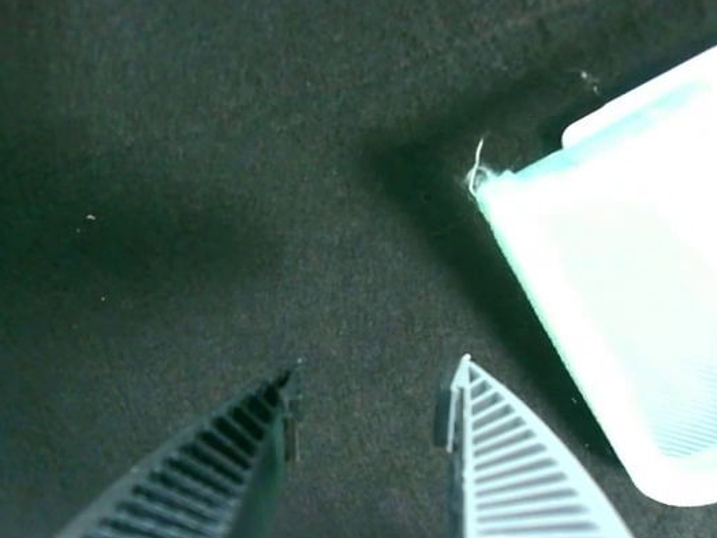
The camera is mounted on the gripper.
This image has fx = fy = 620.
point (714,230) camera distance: 183 mm.
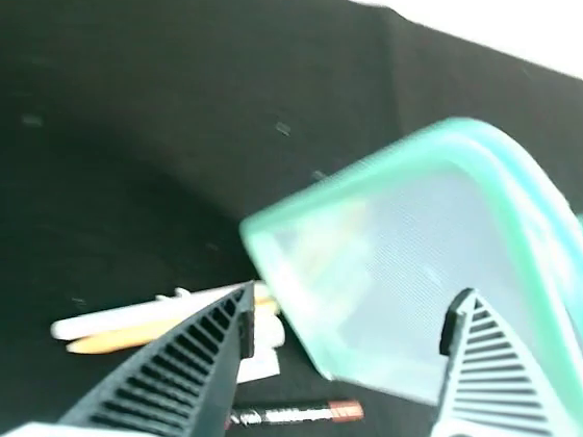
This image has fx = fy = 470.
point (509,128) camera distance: 496 mm.
